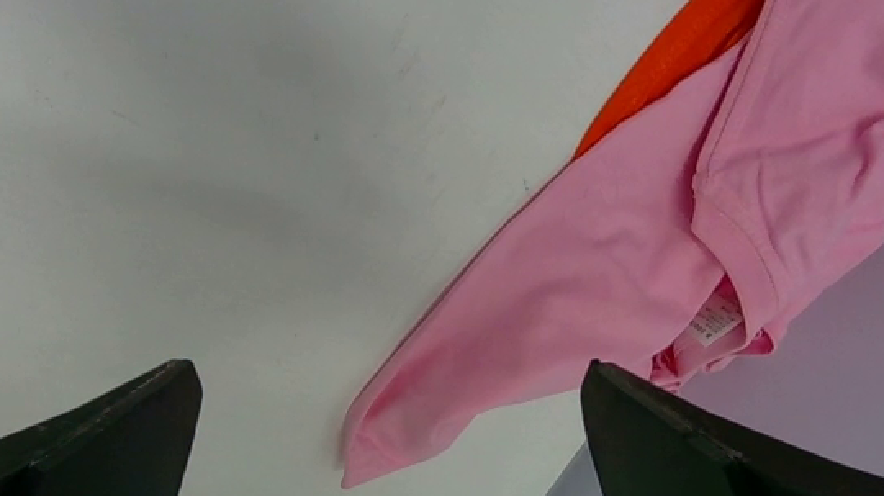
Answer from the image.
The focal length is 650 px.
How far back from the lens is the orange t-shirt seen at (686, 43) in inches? 11.7
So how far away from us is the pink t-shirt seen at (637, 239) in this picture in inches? 12.8
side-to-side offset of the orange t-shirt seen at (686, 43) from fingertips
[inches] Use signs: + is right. 5.5
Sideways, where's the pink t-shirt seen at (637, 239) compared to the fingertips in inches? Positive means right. 5.0
